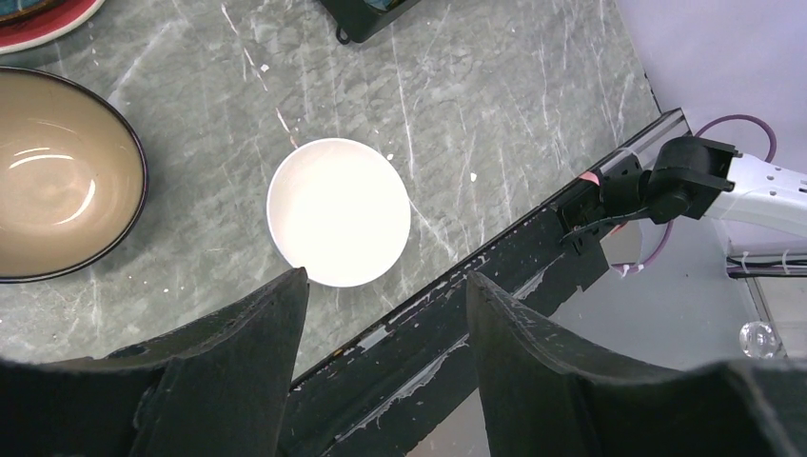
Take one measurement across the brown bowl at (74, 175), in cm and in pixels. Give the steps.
Actual size ≈ 11.3 cm
Edges: (73, 83), (73, 270)
Size in pixels = 270 - 83 = 187 px
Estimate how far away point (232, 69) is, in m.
0.356
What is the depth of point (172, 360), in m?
0.068
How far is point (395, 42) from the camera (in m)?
0.441
